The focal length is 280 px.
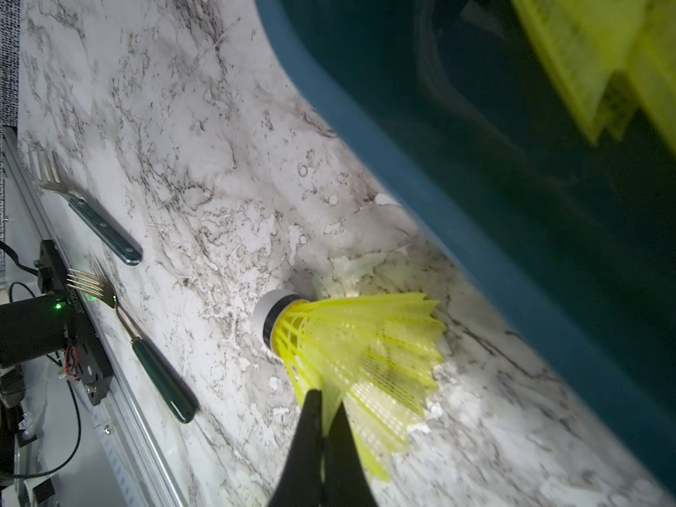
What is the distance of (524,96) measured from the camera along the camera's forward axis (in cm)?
8.7

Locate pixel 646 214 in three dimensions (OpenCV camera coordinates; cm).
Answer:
(7.9, -0.9, 7.9)

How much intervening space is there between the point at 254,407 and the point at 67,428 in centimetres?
46.2

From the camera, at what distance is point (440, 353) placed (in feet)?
0.365

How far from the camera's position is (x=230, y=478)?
0.657ft

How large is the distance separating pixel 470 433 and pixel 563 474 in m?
0.027

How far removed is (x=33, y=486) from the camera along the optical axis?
550 mm

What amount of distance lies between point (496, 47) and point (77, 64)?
345mm

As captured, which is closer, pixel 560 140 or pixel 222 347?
pixel 560 140

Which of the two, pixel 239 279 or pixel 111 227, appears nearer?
pixel 239 279

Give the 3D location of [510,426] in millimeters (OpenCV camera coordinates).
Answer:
(60, 56, 105)

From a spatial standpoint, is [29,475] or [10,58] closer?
[10,58]

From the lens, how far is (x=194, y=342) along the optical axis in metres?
0.201

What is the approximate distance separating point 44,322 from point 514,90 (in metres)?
0.446

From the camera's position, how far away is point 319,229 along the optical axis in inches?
5.25

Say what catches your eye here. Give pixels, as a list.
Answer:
- shuttlecock (363, 347)

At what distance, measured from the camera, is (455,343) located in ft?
0.361

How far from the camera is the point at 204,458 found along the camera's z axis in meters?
0.215
